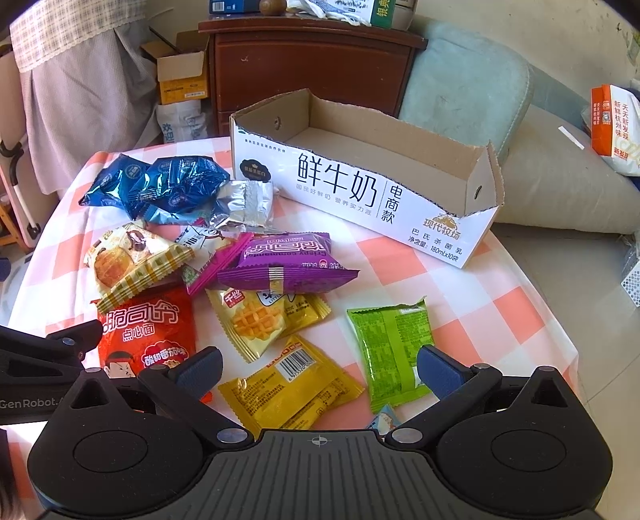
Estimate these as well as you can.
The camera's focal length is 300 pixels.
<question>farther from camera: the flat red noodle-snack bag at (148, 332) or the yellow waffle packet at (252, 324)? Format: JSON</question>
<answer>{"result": "yellow waffle packet"}</answer>
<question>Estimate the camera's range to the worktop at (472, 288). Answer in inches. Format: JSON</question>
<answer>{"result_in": 11.0}</answer>
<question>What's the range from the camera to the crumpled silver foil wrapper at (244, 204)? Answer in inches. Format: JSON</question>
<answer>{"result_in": 10.4}</answer>
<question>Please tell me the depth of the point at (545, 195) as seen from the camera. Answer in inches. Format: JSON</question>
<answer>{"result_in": 21.2}</answer>
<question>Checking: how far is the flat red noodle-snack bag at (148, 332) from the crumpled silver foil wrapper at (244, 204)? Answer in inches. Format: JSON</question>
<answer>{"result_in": 5.6}</answer>
